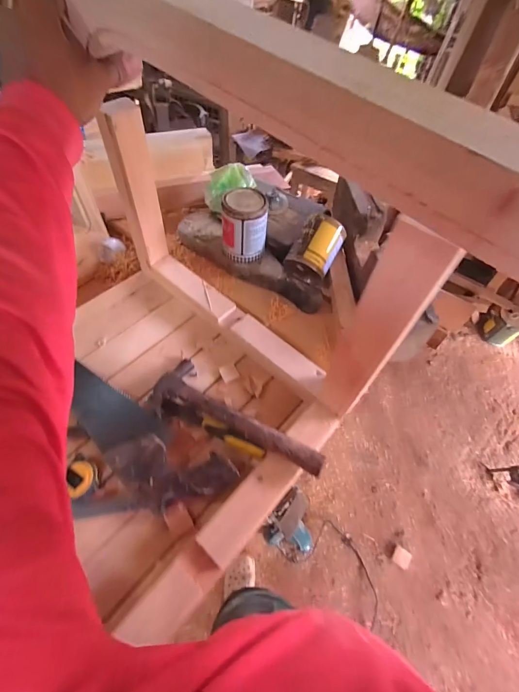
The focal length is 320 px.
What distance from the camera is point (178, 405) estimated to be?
60.2 cm

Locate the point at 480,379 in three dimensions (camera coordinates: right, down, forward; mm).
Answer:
(1232, 185, 1806)

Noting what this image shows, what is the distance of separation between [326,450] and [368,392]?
397 mm

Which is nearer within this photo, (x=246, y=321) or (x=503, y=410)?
(x=246, y=321)

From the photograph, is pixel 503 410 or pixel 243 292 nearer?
pixel 243 292

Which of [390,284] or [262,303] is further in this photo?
[262,303]

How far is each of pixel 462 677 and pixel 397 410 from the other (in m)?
0.99

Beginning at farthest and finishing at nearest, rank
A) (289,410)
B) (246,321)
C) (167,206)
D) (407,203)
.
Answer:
(167,206)
(246,321)
(289,410)
(407,203)

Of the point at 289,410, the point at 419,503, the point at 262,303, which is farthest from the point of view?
the point at 419,503

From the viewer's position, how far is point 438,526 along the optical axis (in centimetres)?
137.9

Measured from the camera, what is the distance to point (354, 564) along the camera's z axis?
1281 millimetres

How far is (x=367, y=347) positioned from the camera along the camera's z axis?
422 millimetres

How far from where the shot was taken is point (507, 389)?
1765 mm

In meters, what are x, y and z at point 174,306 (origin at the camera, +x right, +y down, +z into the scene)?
(-0.198, -0.093, 0.758)

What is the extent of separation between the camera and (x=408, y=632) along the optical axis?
1176mm

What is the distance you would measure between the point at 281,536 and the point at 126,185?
1196mm

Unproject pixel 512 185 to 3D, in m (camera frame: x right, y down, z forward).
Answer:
(0.118, -0.075, 0.152)

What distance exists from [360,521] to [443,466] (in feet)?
1.68

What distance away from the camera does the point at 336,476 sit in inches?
57.43

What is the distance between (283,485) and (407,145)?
1.563 ft

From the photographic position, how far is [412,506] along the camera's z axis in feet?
4.64

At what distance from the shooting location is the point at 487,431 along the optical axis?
64.34 inches

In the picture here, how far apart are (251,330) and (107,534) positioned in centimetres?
43.0
